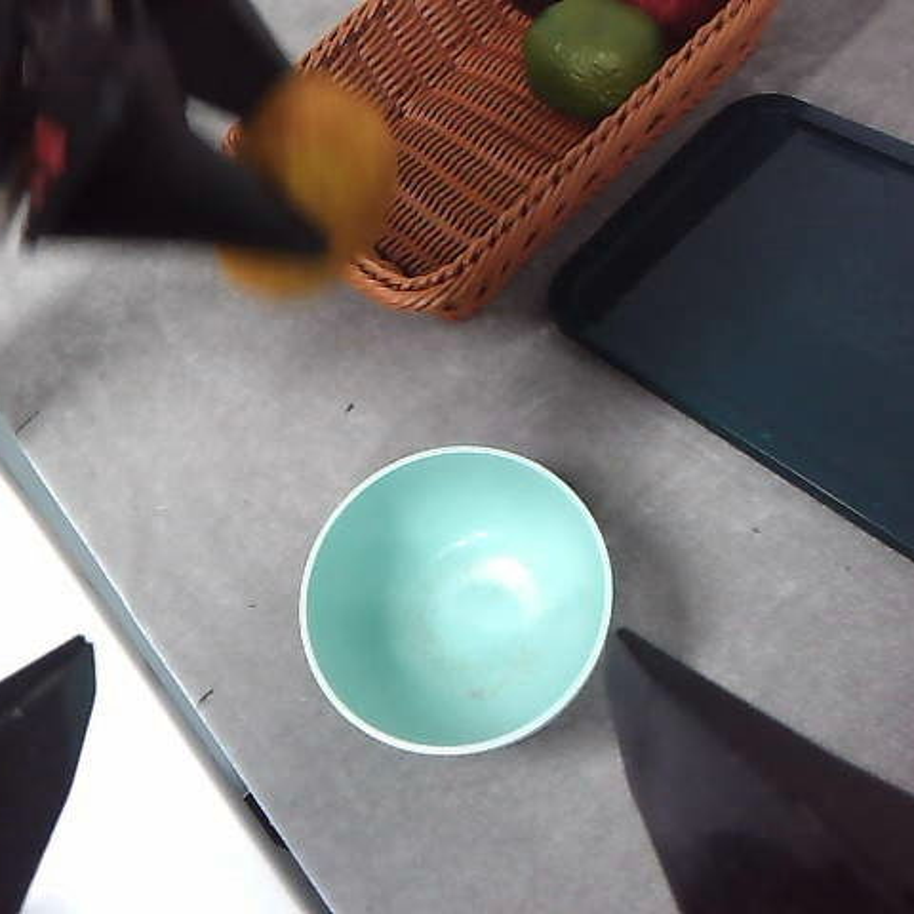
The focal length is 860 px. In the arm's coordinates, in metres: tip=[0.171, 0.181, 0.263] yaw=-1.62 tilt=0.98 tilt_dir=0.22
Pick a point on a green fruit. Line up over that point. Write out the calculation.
Green fruit: at (591, 48)
Spot straight below the gripper: (595, 864)
Gap right in the image ≈ 0.058 m
Gap up in the image ≈ 0.344 m
Image right, in the arm's axes = (cos(yaw), sin(yaw)) = (cos(-1.62), sin(-1.62)) = (-0.049, -0.999)
Image up, in the arm's axes = (-sin(yaw), cos(yaw)) = (0.999, -0.049)
Move = gap right · image right + gap up · image up = 0.058 · (-0.049, -0.999) + 0.344 · (0.999, -0.049) = (0.341, -0.075) m
New position = tip + move = (0.171, 0.181) + (0.341, -0.075) = (0.512, 0.106) m
Length of the move = √(0.341² + (-0.075)²) = 0.349 m
Lined up before moving (within 0.02 m)? 0.349 ≥ 0.02, so no
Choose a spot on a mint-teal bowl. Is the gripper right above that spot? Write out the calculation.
Mint-teal bowl: at (456, 581)
Spot straight below the gripper: (595, 864)
Gap right in the image ≈ -0.043 m
Gap up in the image ≈ 0.113 m
Image right, in the arm's axes = (cos(yaw), sin(yaw)) = (cos(-1.62), sin(-1.62)) = (-0.049, -0.999)
Image up, in the arm's axes = (-sin(yaw), cos(yaw)) = (0.999, -0.049)
Move = gap right · image right + gap up · image up = -0.043 · (-0.049, -0.999) + 0.113 · (0.999, -0.049) = (0.115, 0.037) m
New position = tip + move = (0.171, 0.181) + (0.115, 0.037) = (0.286, 0.218) m
Length of the move = √(0.115² + 0.037²) = 0.121 m
Lined up (within 0.02 m)? 0.121 ≥ 0.02, so no
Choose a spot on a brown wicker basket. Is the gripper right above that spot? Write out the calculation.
Brown wicker basket: at (494, 166)
Spot straight below the gripper: (595, 864)
Gap right in the image ≈ -0.001 m
Gap up in the image ≈ 0.344 m
Image right, in the arm's axes = (cos(yaw), sin(yaw)) = (cos(-1.62), sin(-1.62)) = (-0.049, -0.999)
Image up, in the arm's axes = (-sin(yaw), cos(yaw)) = (0.999, -0.049)
Move = gap right · image right + gap up · image up = -0.001 · (-0.049, -0.999) + 0.344 · (0.999, -0.049) = (0.344, -0.016) m
New position = tip + move = (0.171, 0.181) + (0.344, -0.016) = (0.515, 0.165) m
Length of the move = √(0.344² + (-0.016)²) = 0.344 m
Lined up (within 0.02 m)? 0.344 ≥ 0.02, so no
